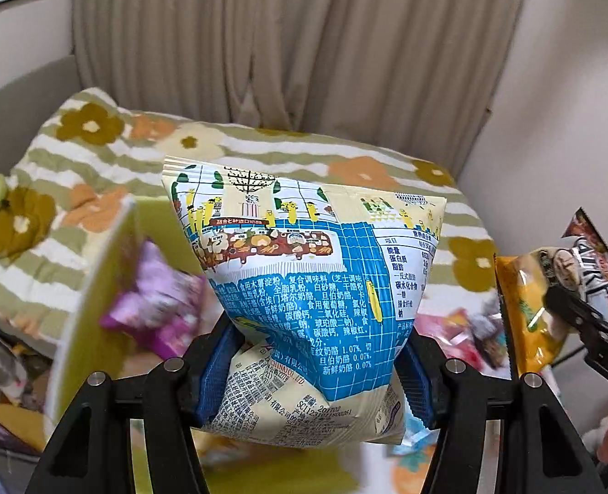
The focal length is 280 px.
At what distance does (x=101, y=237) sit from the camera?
24.10 inches

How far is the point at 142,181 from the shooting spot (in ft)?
2.604

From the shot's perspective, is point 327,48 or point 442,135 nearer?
point 327,48

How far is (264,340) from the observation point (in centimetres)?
8.6

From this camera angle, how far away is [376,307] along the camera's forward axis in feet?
0.245

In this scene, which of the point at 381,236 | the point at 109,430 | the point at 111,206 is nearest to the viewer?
the point at 109,430

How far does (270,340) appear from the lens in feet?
0.277

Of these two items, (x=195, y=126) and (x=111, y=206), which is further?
(x=195, y=126)

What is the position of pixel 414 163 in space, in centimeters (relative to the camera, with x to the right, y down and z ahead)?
(51.8, -39.3, 121.8)

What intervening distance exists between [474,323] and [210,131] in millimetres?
1072

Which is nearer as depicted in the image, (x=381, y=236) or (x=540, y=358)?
(x=381, y=236)

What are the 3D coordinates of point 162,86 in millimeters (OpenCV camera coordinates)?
(-717, -790, 1114)

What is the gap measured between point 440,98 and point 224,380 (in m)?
1.520

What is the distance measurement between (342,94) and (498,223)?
927mm

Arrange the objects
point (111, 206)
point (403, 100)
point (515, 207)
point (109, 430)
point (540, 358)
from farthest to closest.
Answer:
point (403, 100)
point (515, 207)
point (111, 206)
point (540, 358)
point (109, 430)

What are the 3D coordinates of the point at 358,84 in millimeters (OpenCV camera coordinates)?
(241, -742, 1121)

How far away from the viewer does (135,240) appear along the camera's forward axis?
0.310 meters

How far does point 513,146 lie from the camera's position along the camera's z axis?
0.943m

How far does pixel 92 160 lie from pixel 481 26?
1731mm

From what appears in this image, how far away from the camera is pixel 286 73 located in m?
1.082

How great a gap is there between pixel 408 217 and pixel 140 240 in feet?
1.109

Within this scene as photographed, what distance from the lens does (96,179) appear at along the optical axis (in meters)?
0.722

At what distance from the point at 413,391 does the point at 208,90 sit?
56.25 inches
